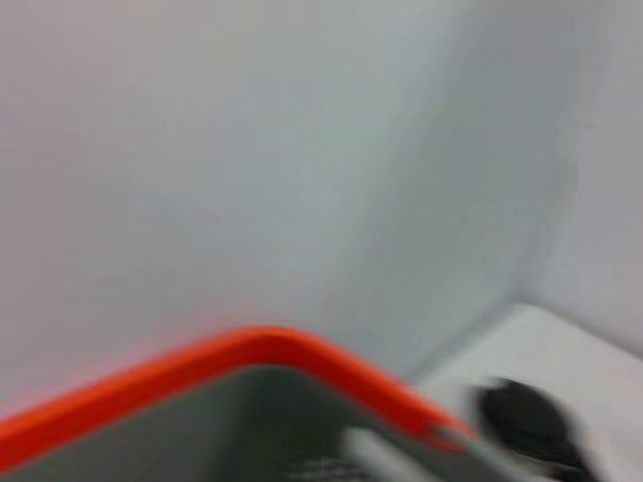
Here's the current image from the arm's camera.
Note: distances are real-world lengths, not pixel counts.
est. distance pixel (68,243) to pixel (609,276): 71 centimeters
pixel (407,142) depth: 42 centimeters
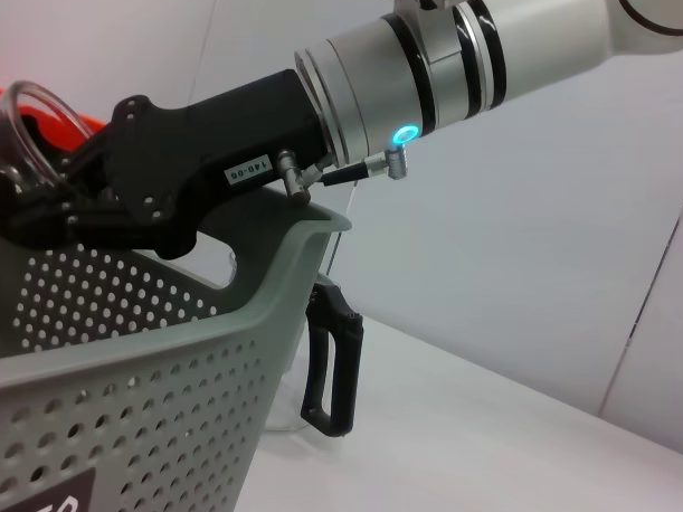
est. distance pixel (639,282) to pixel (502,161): 21 centimeters
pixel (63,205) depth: 33 centimeters
